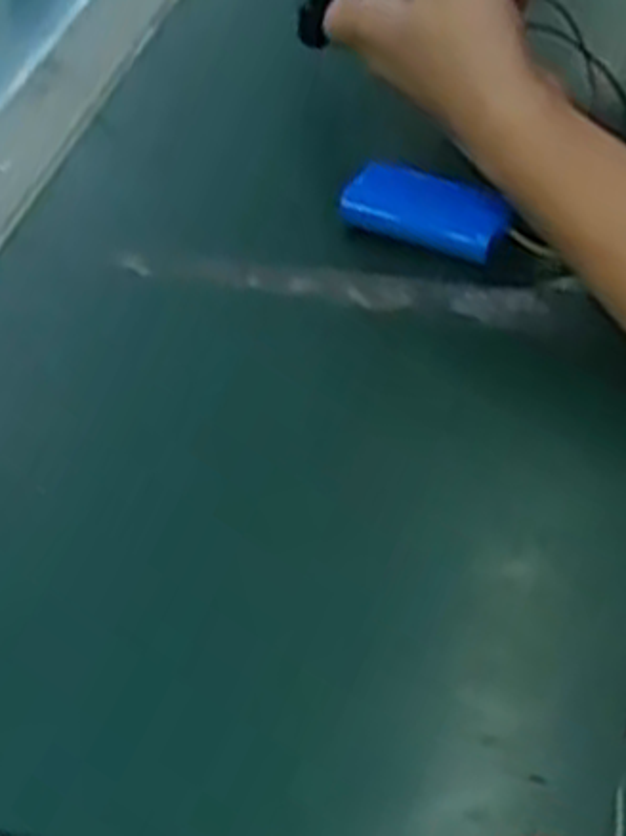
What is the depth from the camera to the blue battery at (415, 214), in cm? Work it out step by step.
Edge pixels: (345, 185), (505, 234)
Physical span parallel to the image plane ≈ 6.9 cm
Span in pixels = √((505 - 345)² + (234 - 185)²) = 167 px
Focal length ≈ 1460 px
Distance = focal length × physical span / span in pixels = 1460 × 6.9 / 167 = 60.3 cm
